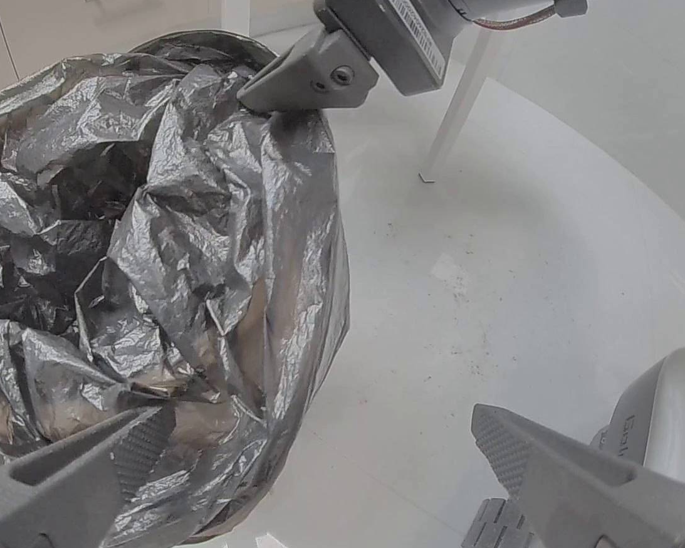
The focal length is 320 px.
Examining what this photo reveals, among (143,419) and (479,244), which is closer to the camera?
(143,419)

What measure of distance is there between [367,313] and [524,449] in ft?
1.103

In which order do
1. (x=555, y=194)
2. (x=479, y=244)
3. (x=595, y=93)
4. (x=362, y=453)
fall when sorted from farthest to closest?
(x=595, y=93), (x=555, y=194), (x=479, y=244), (x=362, y=453)

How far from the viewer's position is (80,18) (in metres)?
0.366

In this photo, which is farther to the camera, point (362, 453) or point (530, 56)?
point (530, 56)

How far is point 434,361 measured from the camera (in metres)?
0.389

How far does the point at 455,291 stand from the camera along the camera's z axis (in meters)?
0.453

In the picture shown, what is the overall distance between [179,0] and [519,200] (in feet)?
2.765

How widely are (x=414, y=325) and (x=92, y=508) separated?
0.388 meters

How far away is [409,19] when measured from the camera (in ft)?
0.249

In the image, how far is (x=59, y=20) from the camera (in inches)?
13.23

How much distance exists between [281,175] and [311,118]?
0.032 metres

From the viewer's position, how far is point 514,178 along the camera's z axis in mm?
661

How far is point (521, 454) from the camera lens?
0.227ft

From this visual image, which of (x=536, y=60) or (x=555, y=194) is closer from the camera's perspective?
(x=555, y=194)

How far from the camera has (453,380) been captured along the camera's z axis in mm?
381

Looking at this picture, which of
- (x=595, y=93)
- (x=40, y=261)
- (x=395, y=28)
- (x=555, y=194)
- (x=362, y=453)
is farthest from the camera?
(x=595, y=93)

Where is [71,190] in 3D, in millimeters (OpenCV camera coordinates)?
(-125, -37, 117)

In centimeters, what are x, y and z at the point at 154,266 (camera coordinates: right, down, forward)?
(-5.9, -0.2, 9.3)

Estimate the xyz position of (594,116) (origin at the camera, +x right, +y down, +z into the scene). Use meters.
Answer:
(0.871, -0.514, 0.874)

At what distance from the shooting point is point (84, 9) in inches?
14.17

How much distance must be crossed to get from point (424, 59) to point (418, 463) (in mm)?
360

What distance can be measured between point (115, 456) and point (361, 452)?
0.299 m
